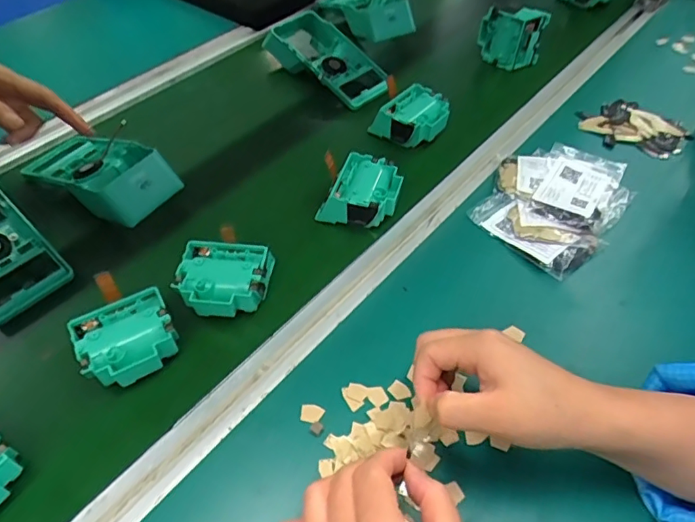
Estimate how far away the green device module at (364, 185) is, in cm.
53.7
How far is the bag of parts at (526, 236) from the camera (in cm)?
53.3
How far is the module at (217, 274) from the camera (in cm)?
46.7
